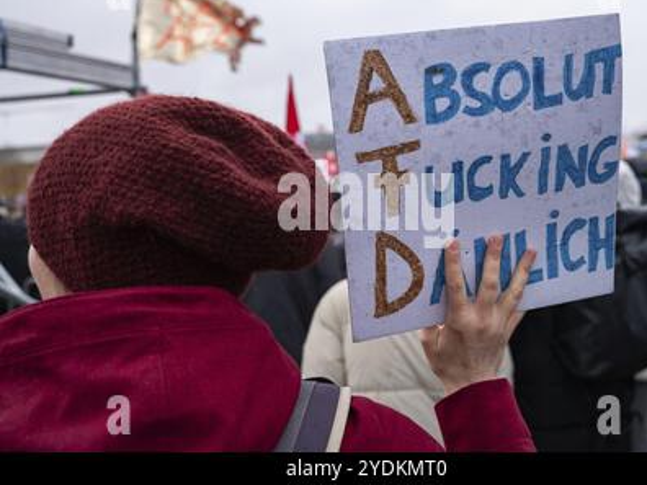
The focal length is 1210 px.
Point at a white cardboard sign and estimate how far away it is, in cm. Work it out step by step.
Pixel: (476, 162)
Opposite edges: (348, 273), (620, 35)
Apparent span = sqrt((620 - 348)**2 + (273 - 35)**2) = 361 px
Real span ~ 41.2 cm
Depth = focal length * real span / apparent span = 1210 * 41.2 / 361 = 138.1 cm
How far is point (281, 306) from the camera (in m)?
2.80
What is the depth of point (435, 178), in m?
1.36
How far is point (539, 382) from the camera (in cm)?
243.6
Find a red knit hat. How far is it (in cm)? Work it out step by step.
Pixel: (169, 198)
Opposite edges: (28, 204), (322, 182)
Apparent span = sqrt((322 - 28)**2 + (204 - 182)**2) = 295 px
Real span ~ 29.1 cm
Depth = focal length * real span / apparent span = 1210 * 29.1 / 295 = 119.4 cm
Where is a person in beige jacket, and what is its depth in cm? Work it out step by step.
Pixel: (374, 363)
Opposite edges: (311, 325), (438, 400)
Apparent span = sqrt((438 - 311)**2 + (400 - 325)**2) = 147 px
Real span ~ 26.0 cm
Depth = focal length * real span / apparent span = 1210 * 26.0 / 147 = 214.0 cm
